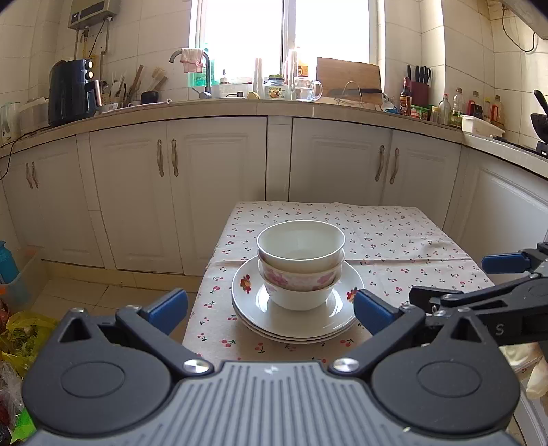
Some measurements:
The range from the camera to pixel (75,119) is 80.9 cm.
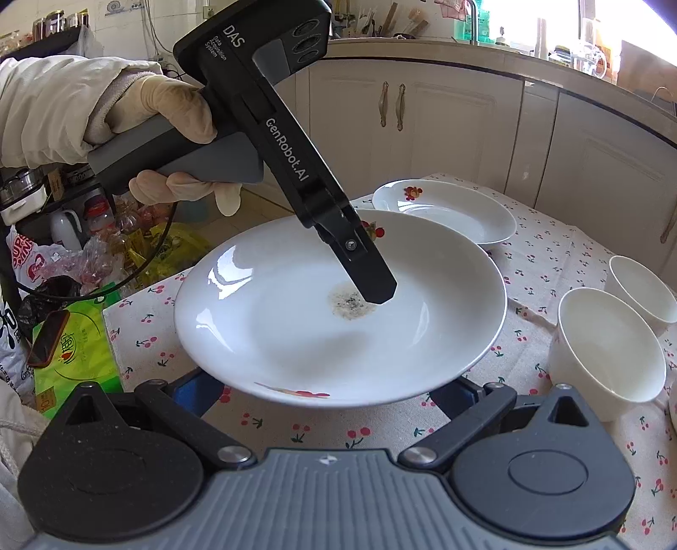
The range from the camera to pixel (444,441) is 6.1 cm.
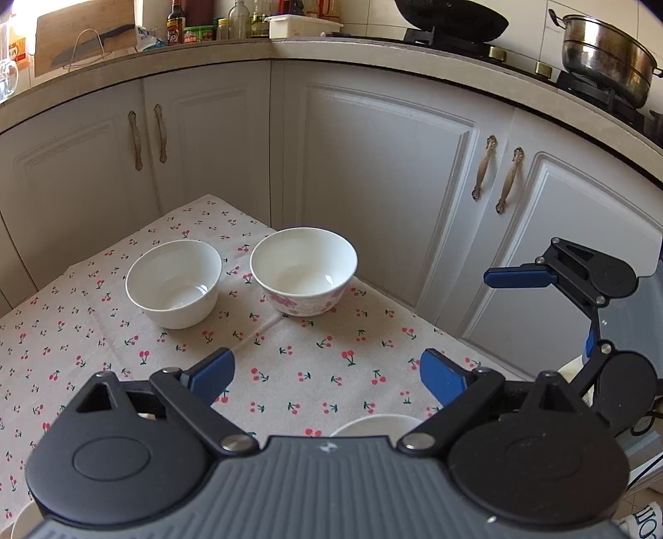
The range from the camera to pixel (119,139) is 50.1 cm.
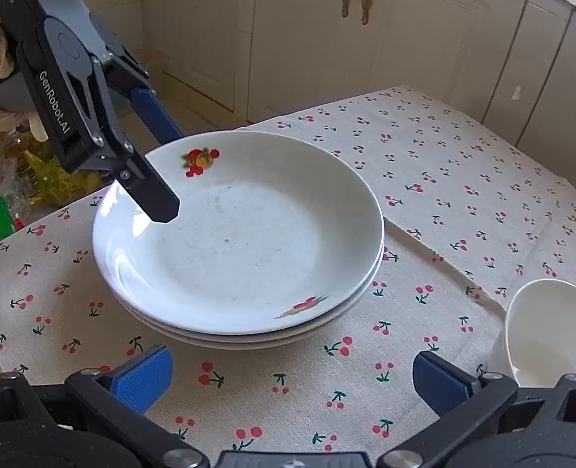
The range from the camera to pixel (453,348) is 21.8 cm.
